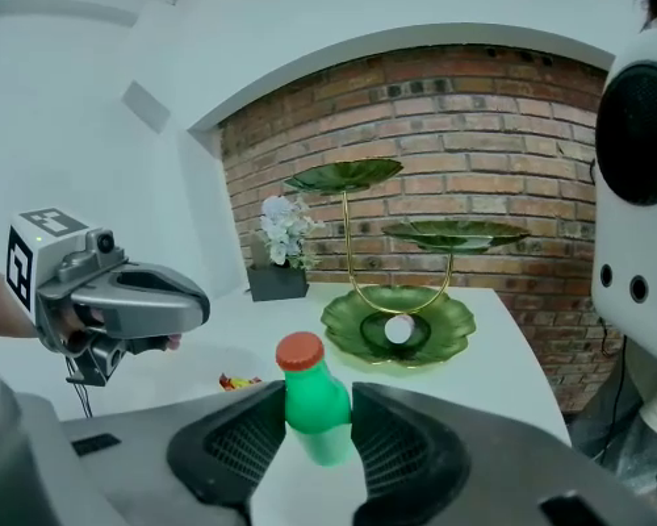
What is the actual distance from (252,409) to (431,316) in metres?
0.343

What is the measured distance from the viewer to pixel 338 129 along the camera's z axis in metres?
0.578

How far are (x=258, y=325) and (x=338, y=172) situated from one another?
14.02 inches

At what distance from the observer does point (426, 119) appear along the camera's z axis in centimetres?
47.7

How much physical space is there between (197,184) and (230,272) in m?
0.397

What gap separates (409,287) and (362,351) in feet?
0.663

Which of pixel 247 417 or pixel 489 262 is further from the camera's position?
pixel 489 262

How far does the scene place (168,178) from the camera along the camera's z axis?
59.2cm

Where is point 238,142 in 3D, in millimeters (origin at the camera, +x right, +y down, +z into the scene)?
(-365, -504, 724)

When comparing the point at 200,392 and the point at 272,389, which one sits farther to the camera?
the point at 200,392

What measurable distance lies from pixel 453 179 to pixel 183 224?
915mm

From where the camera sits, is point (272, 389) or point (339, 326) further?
point (339, 326)

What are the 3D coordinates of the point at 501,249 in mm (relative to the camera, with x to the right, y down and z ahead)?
(507, -51, 485)

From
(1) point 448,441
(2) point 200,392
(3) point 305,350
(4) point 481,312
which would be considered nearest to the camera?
(1) point 448,441

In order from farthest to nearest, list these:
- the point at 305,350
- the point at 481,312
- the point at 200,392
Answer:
1. the point at 481,312
2. the point at 200,392
3. the point at 305,350

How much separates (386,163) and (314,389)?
0.236 meters

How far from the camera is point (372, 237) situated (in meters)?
0.637

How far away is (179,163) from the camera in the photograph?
621 millimetres

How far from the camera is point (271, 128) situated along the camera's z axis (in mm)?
656

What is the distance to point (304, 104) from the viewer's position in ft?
1.930

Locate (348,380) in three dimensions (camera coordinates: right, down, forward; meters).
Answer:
(0.029, 0.162, 0.247)

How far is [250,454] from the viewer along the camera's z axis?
59 mm

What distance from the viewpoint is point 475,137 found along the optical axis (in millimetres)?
440
